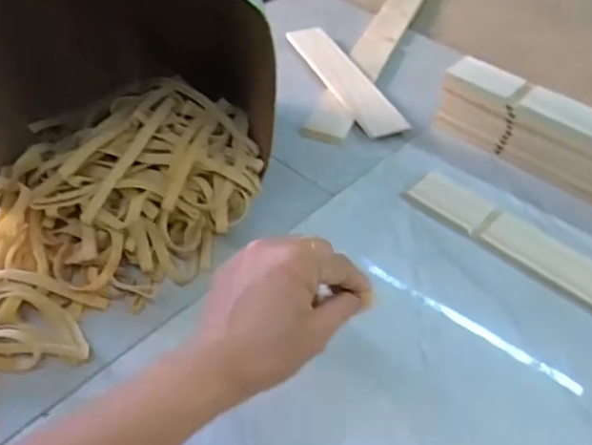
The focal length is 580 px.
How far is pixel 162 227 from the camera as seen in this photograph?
565mm

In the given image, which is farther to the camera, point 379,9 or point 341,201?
point 379,9

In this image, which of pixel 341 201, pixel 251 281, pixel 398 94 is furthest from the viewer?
pixel 398 94

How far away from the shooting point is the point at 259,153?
0.605 meters

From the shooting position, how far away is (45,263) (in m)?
0.555

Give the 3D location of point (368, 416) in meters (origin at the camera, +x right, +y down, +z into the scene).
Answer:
(0.061, 0.163, 0.481)

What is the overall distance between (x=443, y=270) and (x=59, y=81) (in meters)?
0.520

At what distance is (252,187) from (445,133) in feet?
0.976

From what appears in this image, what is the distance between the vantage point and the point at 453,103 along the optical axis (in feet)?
2.368

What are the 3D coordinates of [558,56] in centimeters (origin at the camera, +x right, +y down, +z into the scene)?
(44.4, -28.0, 95.2)

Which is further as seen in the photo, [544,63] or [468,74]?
[544,63]

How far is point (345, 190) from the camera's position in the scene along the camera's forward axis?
26.10 inches

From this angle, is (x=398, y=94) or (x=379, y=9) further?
(x=379, y=9)

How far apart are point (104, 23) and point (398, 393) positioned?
54.3 cm

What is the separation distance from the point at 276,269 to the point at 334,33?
26.65 inches

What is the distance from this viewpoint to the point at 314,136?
740mm

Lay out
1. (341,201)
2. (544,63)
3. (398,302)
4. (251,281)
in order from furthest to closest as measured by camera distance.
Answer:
1. (544,63)
2. (341,201)
3. (398,302)
4. (251,281)

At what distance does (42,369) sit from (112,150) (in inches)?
8.21

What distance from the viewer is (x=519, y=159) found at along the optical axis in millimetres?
708

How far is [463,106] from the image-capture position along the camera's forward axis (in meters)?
0.713

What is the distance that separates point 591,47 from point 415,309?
68.8 centimetres

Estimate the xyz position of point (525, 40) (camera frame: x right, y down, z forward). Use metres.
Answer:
(0.402, -0.318, 0.988)

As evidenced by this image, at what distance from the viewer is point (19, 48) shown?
0.699 m
